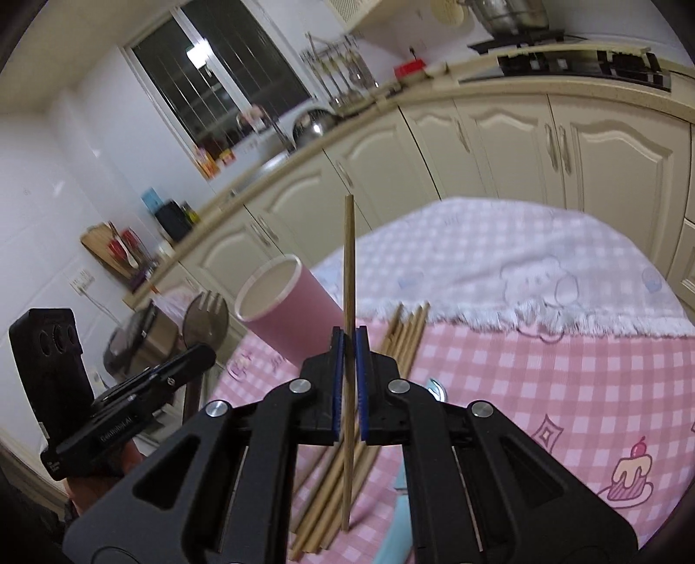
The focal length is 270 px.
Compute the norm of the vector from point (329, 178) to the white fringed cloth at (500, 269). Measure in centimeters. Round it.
104cm
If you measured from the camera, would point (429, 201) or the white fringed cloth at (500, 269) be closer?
the white fringed cloth at (500, 269)
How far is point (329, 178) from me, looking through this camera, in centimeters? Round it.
117cm
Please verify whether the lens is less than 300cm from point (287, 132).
yes
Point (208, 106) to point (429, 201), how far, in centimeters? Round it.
153cm
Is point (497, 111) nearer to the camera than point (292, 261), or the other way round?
point (292, 261)
